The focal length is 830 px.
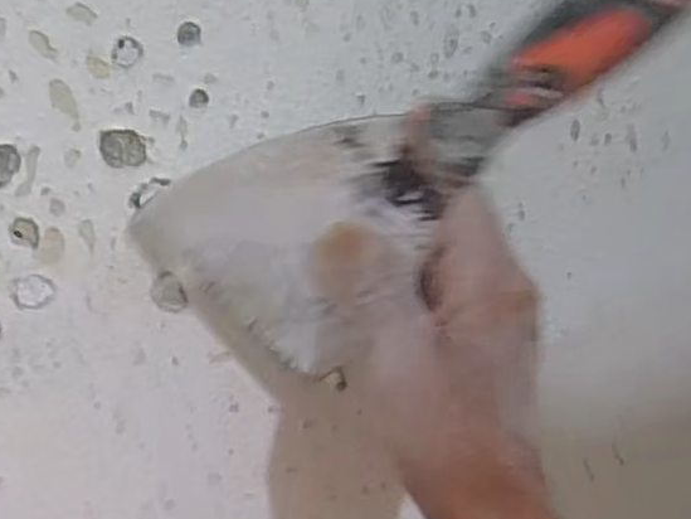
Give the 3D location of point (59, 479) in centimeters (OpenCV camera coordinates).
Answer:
(-10.3, 7.9, 30.4)

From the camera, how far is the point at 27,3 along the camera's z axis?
0.27 meters

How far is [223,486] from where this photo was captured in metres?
0.34

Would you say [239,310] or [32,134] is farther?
[239,310]

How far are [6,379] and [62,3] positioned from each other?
0.13 metres

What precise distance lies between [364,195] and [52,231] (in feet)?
0.35

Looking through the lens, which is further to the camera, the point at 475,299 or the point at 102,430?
the point at 102,430

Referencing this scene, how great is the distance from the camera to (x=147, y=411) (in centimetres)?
31.7

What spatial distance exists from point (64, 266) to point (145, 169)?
44 millimetres

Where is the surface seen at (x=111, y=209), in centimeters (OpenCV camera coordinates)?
(-8.3, -1.8, 29.4)

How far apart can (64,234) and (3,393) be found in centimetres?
5.8

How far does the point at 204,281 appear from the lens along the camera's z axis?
11.91 inches

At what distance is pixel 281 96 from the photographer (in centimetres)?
32.1

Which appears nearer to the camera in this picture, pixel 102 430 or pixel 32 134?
pixel 32 134

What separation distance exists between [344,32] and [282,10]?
0.095 feet

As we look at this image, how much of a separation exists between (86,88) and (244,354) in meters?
0.12

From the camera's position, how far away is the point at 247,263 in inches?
11.82

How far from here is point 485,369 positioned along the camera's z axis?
10.64 inches

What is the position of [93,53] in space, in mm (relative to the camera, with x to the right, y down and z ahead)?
(-85, -70, 280)

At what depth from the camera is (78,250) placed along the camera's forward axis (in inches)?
11.45

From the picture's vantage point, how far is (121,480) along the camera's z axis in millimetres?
317
